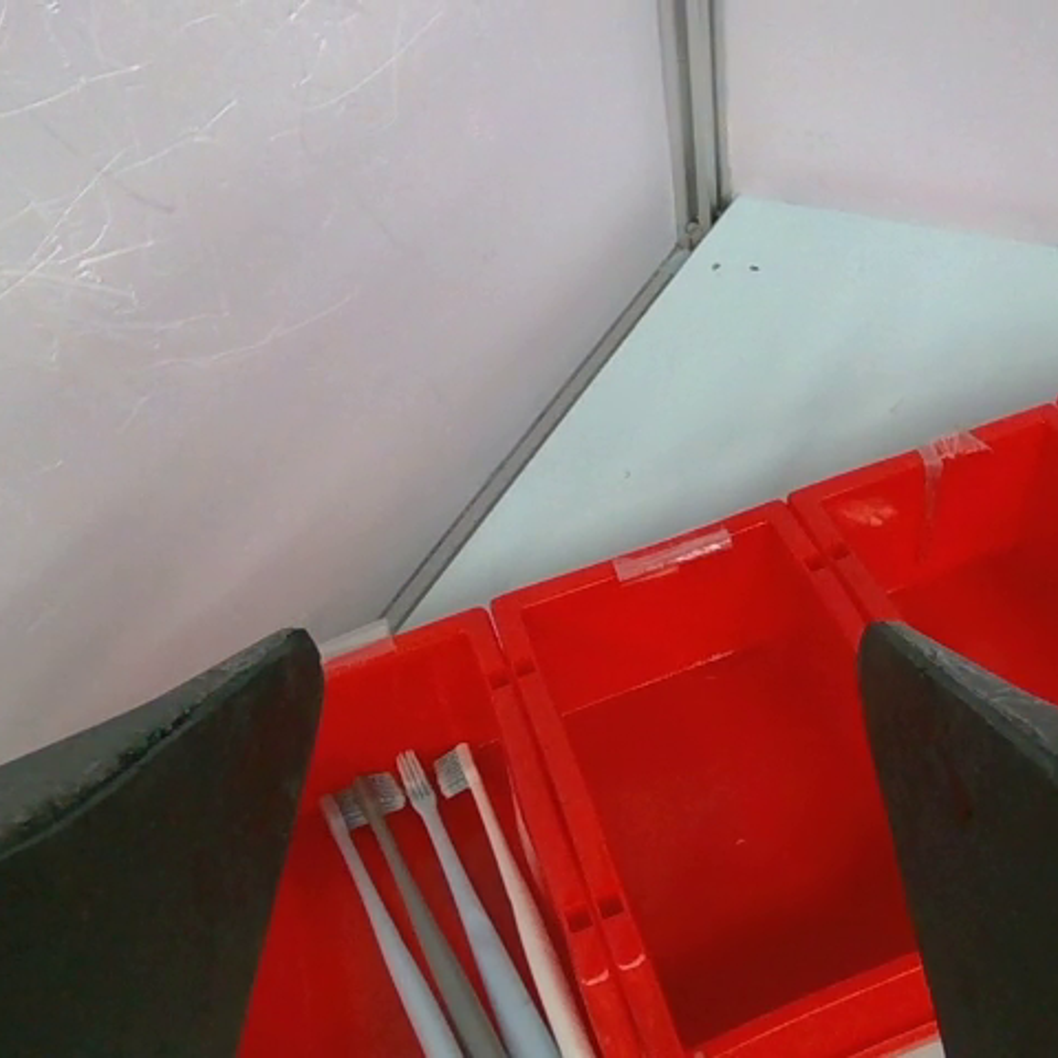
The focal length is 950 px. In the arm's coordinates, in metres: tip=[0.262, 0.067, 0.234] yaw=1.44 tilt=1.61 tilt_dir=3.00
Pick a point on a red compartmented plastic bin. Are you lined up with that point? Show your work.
Red compartmented plastic bin: pixel (801, 530)
Going straight down, the gripper lands at: (692, 1042)
Offset right in the picture ~ 0.057 m
Offset up in the picture ~ 0.154 m
Picture right, in the arm's axes = (cos(yaw), sin(yaw)) = (cos(1.44), sin(1.44)) = (0.130, 0.991)
Picture up, in the arm's axes = (-sin(yaw), cos(yaw)) = (-0.991, 0.130)
Move = offset right * picture right + offset up * picture up = 0.057 * (0.130, 0.991) + 0.154 * (-0.991, 0.130) = (-0.145, 0.077) m
New position = tip + move = (0.262, 0.067) + (-0.145, 0.077) = (0.117, 0.144) m
Distance to move = sqrt((-0.145)**2 + 0.077**2) = 0.164 m
Lined up (within 0.02 m)? 0.164 >= 0.02, so no
